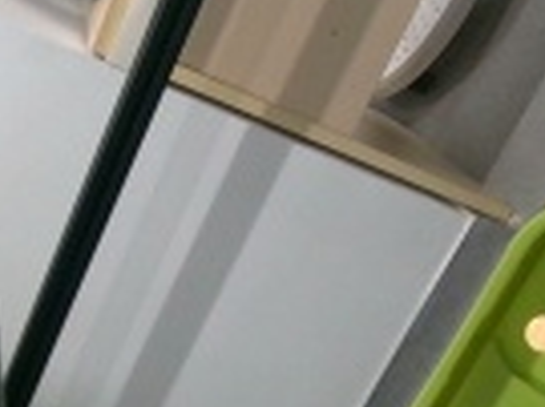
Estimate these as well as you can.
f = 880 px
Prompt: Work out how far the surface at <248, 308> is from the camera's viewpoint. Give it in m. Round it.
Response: about 1.43 m

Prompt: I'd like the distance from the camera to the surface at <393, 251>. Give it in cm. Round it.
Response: about 145 cm

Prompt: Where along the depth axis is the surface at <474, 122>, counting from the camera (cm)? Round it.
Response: about 179 cm

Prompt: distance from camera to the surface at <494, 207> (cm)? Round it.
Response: about 149 cm

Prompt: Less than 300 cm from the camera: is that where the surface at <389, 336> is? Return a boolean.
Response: true

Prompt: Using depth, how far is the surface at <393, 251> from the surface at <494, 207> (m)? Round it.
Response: about 0.19 m

